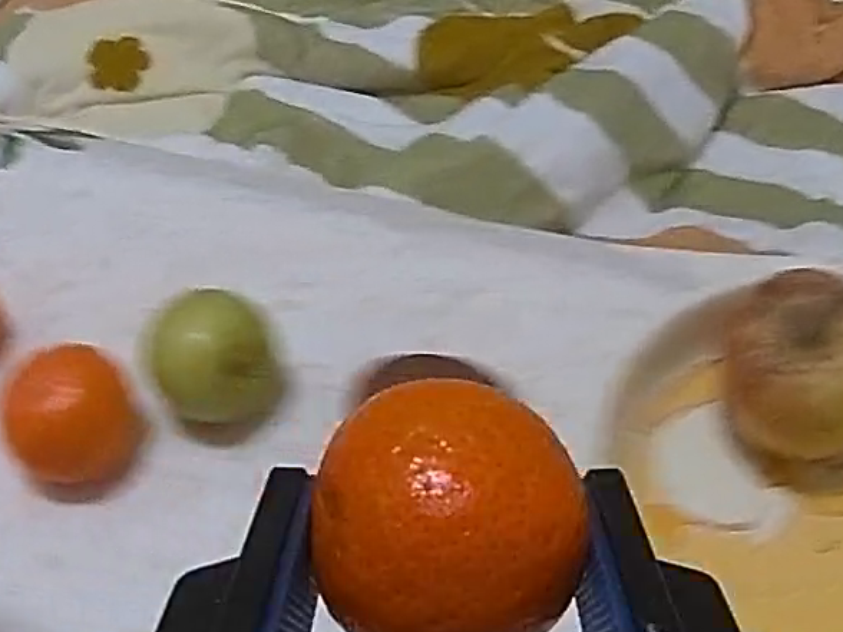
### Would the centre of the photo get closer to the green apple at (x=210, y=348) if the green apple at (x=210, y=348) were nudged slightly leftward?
no

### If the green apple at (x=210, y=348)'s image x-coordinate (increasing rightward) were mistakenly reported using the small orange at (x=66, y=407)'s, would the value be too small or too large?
too small

